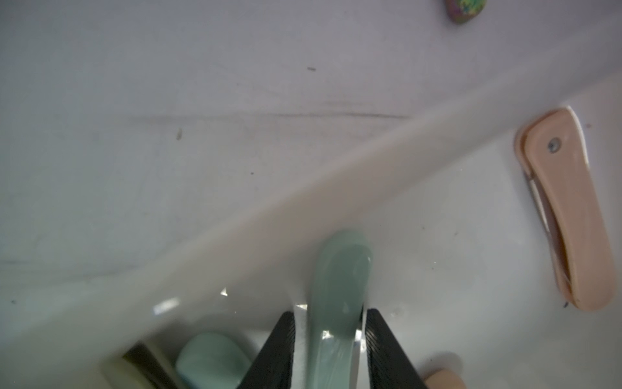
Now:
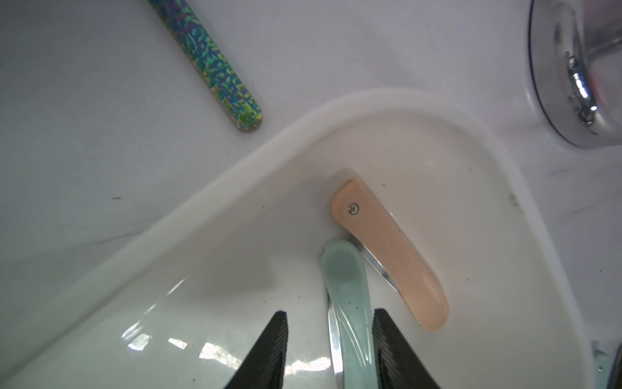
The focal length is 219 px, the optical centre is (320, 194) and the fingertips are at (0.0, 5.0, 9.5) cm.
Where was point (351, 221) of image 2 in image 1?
[549, 159]
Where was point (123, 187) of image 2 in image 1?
[320, 58]
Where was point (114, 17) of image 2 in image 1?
out of view
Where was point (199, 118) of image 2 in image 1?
out of view
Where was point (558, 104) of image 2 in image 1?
out of view
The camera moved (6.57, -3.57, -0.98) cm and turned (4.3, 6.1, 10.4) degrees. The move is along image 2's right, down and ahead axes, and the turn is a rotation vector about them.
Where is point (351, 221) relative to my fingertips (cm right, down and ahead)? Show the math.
Same point in image 1: (549, 159)
Lens distortion: small
Corrected for the turn = (549, 159) rotated by (-4.3, -6.1, -10.4) degrees = (495, 144)
Shift in x = 495 - 351 = 144 px
Pixels from centre = 495 - 320 = 175 px
Depth = (focal length * move right - pixels from centre * move ahead) / shift = (219 * 6.57 - 175 * (-0.98)) / 144 = (1438.83 - (-171.5)) / 144 = 1610.33 / 144 = 11.2 cm
Right of the camera = (x - centre x) * depth / focal length = (351 - 320) * 11.2 / 219 = 1.6 cm
Down from the camera = (y - centre y) * depth / focal length = (221 - 194) * 11.2 / 219 = 1.4 cm
Offset = (right, down, depth) - fingertips = (1.6, 1.4, 11.2) - (0.0, 5.0, 9.5) = (1.6, -3.6, 1.7) cm
Between the fingers? no
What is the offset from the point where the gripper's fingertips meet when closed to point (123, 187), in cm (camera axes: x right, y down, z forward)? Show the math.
Same point in image 1: (320, 58)
Lens distortion: small
Corrected for the turn = (320, 58) rotated by (-4.3, -6.1, -10.4) degrees = (275, 83)
Shift in x = 275 - 123 = 152 px
Pixels from centre = 275 - 320 = -45 px
Depth = (focal length * move right - pixels from centre * move ahead) / shift = (219 * 6.57 - (-45) * (-0.98)) / 152 = (1438.83 - 44.1) / 152 = 1394.73 / 152 = 9.2 cm
Right of the camera = (x - centre x) * depth / focal length = (123 - 320) * 9.2 / 219 = -8.3 cm
Down from the camera = (y - centre y) * depth / focal length = (187 - 194) * 9.2 / 219 = -0.3 cm
Offset = (right, down, depth) - fingertips = (-8.3, -0.3, 9.2) - (0.0, 5.0, 9.5) = (-8.3, -5.3, -0.3) cm
Between the fingers? no
